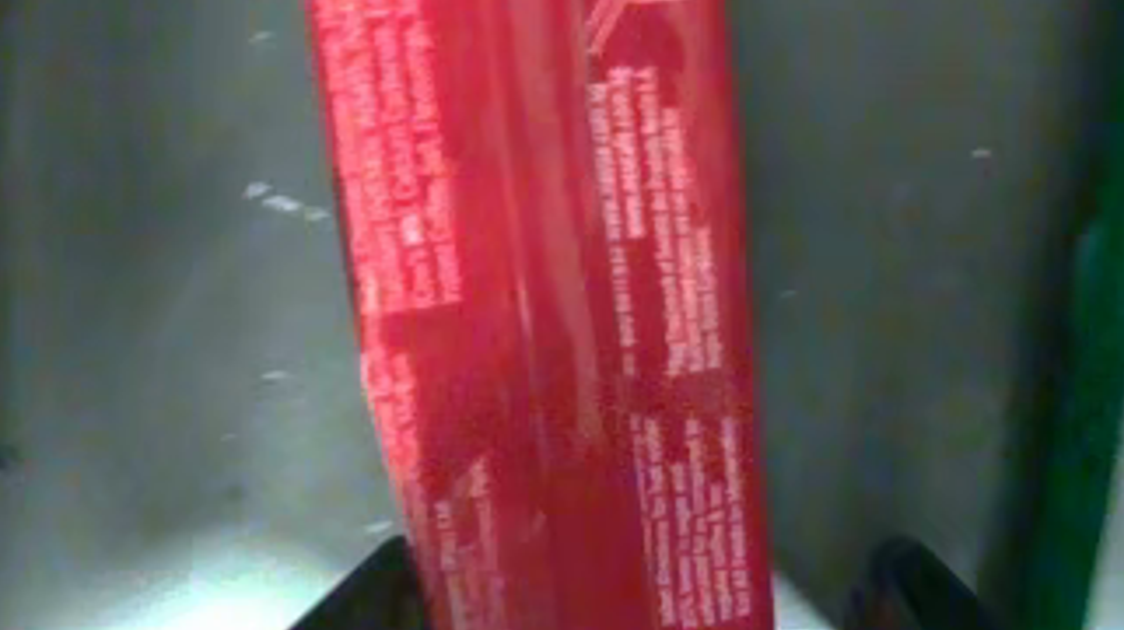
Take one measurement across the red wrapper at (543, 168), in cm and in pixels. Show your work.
True size ≈ 2.9 cm
Endpoints: (341, 197), (736, 141)
Apparent size = √((736 − 341)² + (197 − 141)²) = 399 px
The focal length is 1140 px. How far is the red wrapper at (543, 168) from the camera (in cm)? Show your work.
Distance from the camera = focal length × true size ÷ apparent size = 1140 × 2.9 ÷ 399 = 8.3 cm
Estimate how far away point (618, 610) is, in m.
0.086
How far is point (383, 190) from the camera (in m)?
0.082
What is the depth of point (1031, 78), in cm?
8.8
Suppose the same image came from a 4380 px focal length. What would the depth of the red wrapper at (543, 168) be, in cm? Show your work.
Distance from the camera = focal length × true size ÷ apparent size = 4380 × 2.9 ÷ 399 = 31.8 cm
